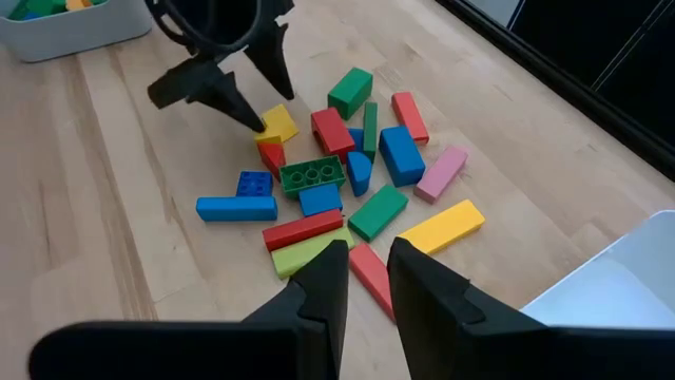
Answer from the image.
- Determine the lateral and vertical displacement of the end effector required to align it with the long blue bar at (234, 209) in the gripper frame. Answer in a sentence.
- Shift 11.3 cm left and 7.7 cm down.
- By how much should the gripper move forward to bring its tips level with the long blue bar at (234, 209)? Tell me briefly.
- 20.6 cm.
